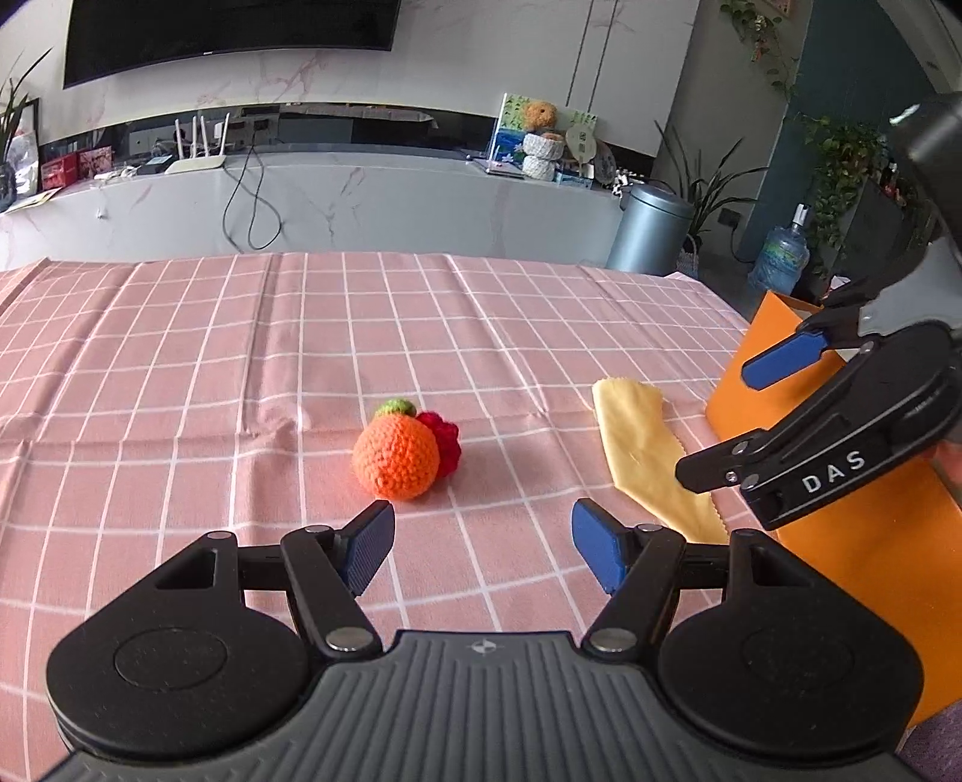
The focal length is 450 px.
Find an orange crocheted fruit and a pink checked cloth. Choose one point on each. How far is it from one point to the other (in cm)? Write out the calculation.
Orange crocheted fruit: at (395, 457), depth ≈ 20.2 cm
Pink checked cloth: at (175, 400), depth ≈ 23.4 cm
Difference in the image plane ≈ 15.6 cm
Depth difference = 23.4 − 20.2 = 3.2 cm
Straight-line distance = √(difference in the image plane² + depth difference²) = √(15.6² + 3.2²) = 15.9 cm
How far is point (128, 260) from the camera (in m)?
1.076
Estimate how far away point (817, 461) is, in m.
0.101
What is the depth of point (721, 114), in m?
1.534
